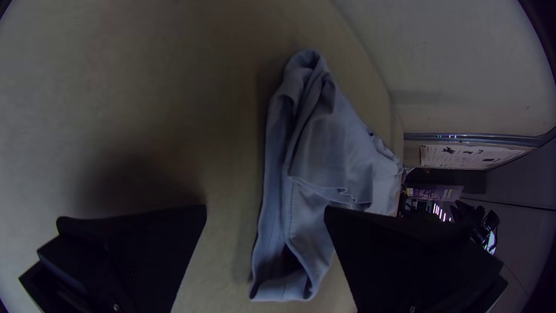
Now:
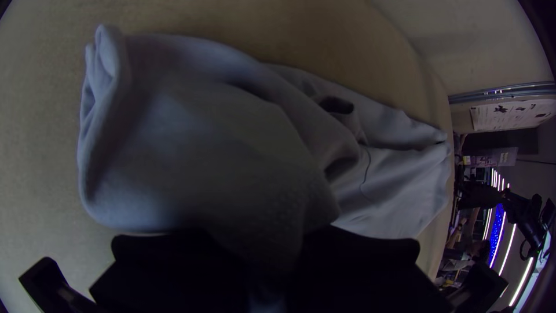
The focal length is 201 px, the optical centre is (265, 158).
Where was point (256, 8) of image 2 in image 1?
[339, 74]
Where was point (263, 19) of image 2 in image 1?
[340, 81]
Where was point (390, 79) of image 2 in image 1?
[373, 120]
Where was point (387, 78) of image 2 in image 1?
[371, 119]
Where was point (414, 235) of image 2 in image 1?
hidden
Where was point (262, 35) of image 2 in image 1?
[340, 91]
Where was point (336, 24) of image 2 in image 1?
[358, 85]
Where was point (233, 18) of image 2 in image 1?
[334, 79]
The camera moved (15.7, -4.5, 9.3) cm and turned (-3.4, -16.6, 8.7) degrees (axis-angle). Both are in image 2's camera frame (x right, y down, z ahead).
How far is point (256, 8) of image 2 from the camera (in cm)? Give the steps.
Match in image 1: (339, 74)
Lens distortion: too large to triangulate
Depth by eye ≈ 11.4 cm
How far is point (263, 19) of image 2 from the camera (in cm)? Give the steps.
Match in image 1: (340, 81)
Lens distortion: too large to triangulate
Depth by eye ≈ 11.6 cm
